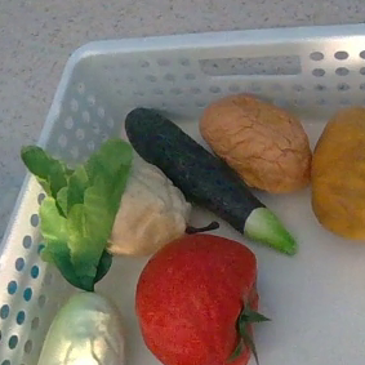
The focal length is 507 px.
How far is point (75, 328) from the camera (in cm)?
29.2
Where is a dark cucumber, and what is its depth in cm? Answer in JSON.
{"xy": [202, 177], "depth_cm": 34.2}
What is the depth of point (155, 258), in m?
0.286
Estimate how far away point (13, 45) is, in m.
0.516
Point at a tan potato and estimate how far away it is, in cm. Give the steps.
Position in the image: (255, 142)
Edge pixels: (234, 170), (287, 114)
Size in the image = sqrt((287 - 234)^2 + (170 - 114)^2) = 77 px
True size ≈ 5.0 cm
Distance = focal length * true size / size in the image = 507 * 5.0 / 77 = 32.9 cm
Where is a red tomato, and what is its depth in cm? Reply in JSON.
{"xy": [194, 303], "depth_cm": 25.9}
